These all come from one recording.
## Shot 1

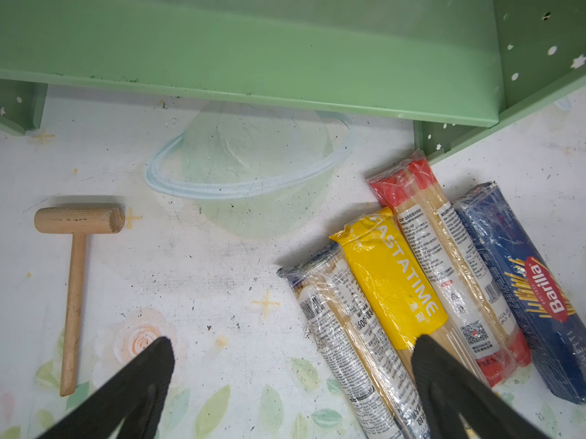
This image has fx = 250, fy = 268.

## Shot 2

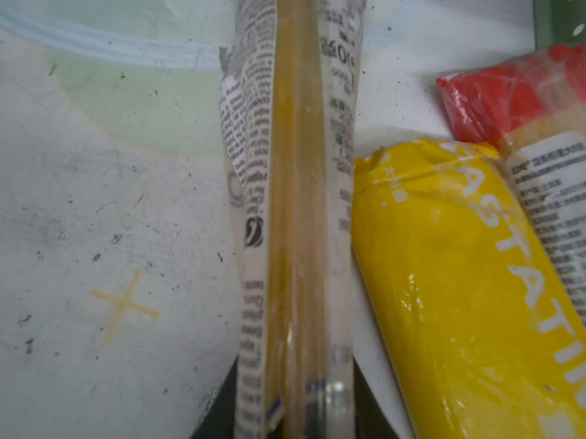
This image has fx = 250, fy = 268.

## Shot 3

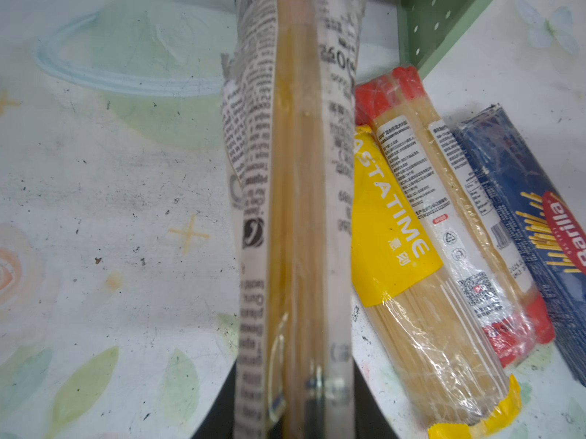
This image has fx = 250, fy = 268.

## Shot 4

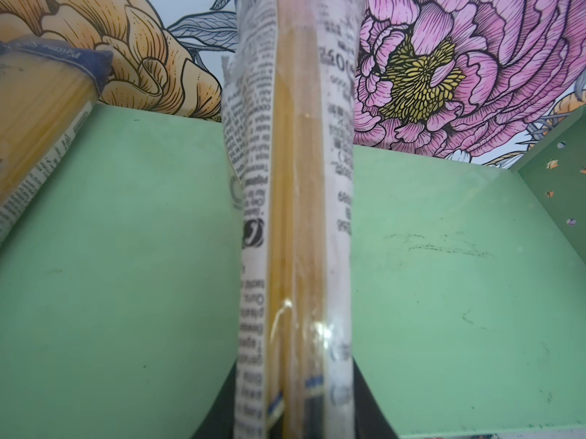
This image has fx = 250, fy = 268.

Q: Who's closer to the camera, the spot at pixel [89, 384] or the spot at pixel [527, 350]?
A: The closer one is the spot at pixel [89, 384].
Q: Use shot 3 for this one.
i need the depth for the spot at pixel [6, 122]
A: About 8.0 inches.
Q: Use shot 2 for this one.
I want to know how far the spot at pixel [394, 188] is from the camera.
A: The camera is 4.2 inches from the spot at pixel [394, 188].
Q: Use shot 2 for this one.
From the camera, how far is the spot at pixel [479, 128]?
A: 5.0 inches, roughly.
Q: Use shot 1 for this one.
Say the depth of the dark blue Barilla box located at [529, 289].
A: Its depth is about 12.1 inches.
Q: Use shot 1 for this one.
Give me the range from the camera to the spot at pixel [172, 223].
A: The depth is 11.7 inches.
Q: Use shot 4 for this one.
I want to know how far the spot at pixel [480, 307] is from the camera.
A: Depth: 6.4 inches.
